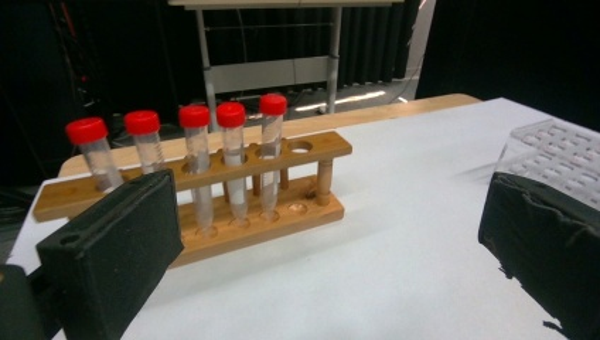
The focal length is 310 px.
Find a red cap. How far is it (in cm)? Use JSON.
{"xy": [87, 131], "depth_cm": 19.5}
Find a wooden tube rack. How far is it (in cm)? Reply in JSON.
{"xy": [309, 207], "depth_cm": 31.4}
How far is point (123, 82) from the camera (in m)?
1.685
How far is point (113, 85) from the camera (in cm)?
174.2
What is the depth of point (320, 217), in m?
0.308
